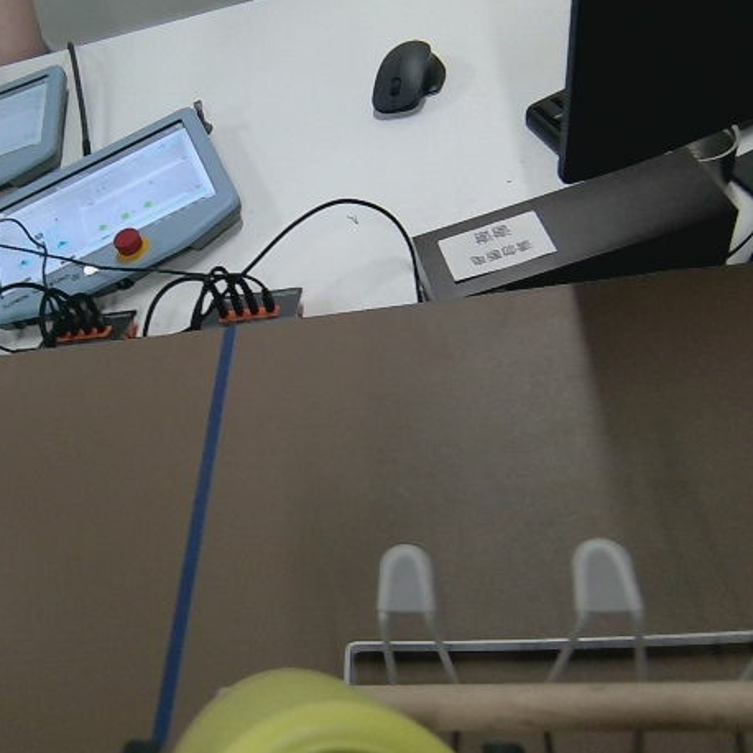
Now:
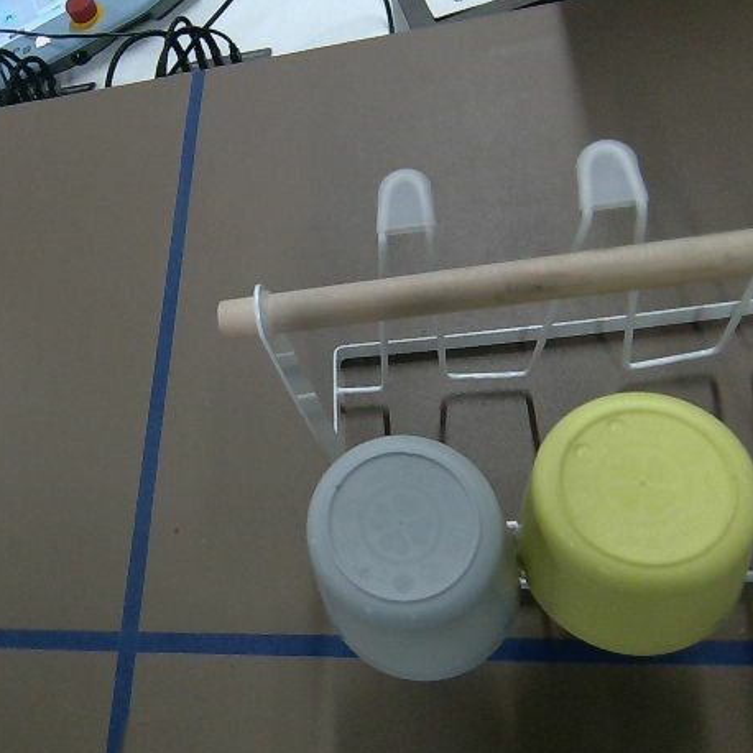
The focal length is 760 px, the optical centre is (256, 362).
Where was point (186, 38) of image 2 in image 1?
[222, 284]
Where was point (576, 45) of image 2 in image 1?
[588, 329]
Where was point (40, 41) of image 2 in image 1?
[88, 270]
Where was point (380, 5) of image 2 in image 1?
[405, 250]
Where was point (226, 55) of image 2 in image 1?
[259, 297]
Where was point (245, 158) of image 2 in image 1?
[269, 421]
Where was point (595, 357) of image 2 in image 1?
[615, 678]
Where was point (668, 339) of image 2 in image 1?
[690, 663]
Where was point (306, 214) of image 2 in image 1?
[326, 486]
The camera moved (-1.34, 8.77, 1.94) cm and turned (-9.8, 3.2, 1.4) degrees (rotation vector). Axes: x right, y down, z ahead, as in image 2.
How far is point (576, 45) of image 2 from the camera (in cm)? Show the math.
In image 1: (588, 329)
Lens distortion: small
With the camera's turn undone = (588, 329) rotated by (9.8, -3.2, -1.4) degrees = (543, 191)
Disparity in y = 191 - 45 = 146 px
Pixels from centre = 191 - 362 = -171 px
Depth = (focal length * move down - pixels from centre * move ahead) / disparity = (760 * 8.77 - (-171) * 1.94) / 146 = (6665.2 - (-331.74)) / 146 = 6996.94 / 146 = 47.9 cm
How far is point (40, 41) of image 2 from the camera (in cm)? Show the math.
In image 1: (88, 270)
Lens distortion: small
With the camera's turn undone = (88, 270) rotated by (9.8, -3.2, -1.4) degrees = (32, 137)
Disparity in y = 137 - 41 = 96 px
Pixels from centre = 137 - 362 = -225 px
Depth = (focal length * move down - pixels from centre * move ahead) / disparity = (760 * 8.77 - (-225) * 1.94) / 96 = (6665.2 - (-436.5)) / 96 = 7101.7 / 96 = 74.0 cm
